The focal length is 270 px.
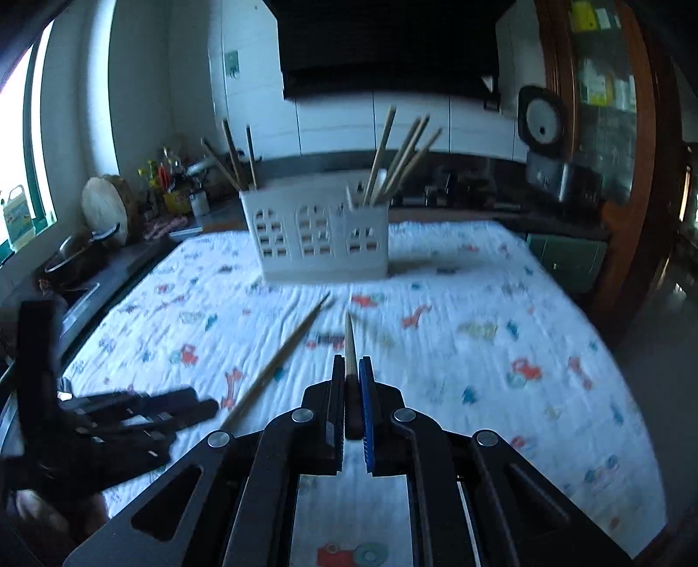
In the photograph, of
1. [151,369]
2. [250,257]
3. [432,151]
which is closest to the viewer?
[151,369]

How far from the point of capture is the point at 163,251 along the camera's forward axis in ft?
2.39

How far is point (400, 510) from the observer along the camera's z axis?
0.460 feet

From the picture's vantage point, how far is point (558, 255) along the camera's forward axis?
0.65 meters

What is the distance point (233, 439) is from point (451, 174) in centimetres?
95.0

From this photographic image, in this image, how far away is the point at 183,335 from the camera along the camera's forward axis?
306 millimetres

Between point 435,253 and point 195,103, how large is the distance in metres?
1.31

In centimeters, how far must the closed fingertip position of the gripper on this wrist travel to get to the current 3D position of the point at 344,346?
15.0

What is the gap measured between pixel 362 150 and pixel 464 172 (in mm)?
434

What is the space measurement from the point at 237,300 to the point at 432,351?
27.0 centimetres

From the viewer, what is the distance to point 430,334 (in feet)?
0.93

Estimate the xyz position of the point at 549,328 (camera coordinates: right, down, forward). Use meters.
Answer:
(0.249, 0.039, 0.263)

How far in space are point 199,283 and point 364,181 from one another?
32.0 cm

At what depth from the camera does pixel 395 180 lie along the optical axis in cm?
29.9

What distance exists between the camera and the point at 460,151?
99.1cm

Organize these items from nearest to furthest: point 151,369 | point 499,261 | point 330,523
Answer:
point 330,523
point 151,369
point 499,261

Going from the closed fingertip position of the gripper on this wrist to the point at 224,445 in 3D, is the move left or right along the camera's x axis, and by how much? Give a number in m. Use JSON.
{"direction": "left", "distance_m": 0.036}

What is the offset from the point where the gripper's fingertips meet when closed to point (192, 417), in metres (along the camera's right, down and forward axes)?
(-0.108, 0.046, 0.019)

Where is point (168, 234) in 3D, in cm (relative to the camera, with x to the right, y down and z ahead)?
(-59.7, -20.8, 73.4)

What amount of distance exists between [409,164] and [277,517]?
1.073ft

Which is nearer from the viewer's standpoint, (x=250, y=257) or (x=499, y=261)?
(x=499, y=261)

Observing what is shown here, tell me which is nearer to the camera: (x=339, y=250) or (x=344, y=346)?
(x=344, y=346)

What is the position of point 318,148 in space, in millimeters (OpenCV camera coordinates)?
(-130, -649, 1044)

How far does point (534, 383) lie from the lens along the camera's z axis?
21.0 centimetres

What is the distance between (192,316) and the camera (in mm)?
338

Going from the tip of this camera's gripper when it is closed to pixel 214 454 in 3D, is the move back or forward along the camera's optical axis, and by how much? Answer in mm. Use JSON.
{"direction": "back", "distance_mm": 71}

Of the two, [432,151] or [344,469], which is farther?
[432,151]
